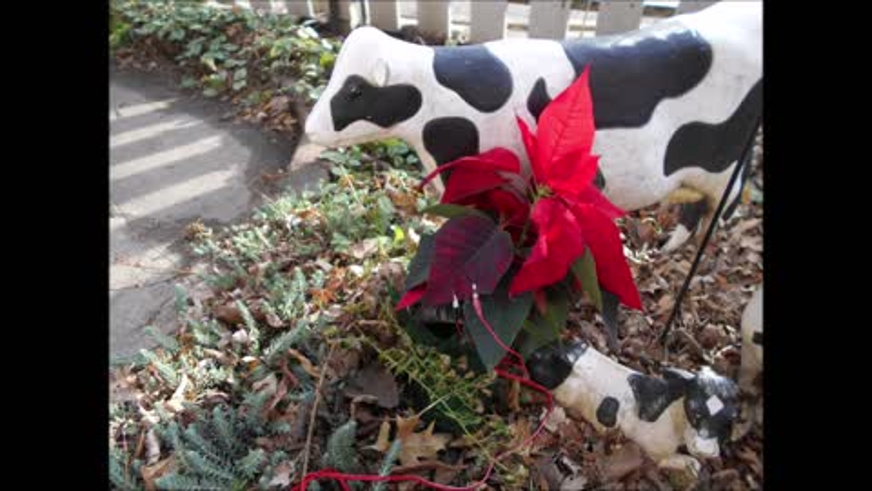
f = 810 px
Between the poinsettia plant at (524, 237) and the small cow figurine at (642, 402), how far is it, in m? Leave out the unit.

0.233

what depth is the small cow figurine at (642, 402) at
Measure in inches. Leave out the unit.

36.3

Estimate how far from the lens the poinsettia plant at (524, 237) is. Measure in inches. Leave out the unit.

35.4

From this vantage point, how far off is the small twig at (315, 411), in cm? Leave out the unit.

95.2

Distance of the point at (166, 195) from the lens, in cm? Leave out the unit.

142.3

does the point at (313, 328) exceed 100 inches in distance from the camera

No.

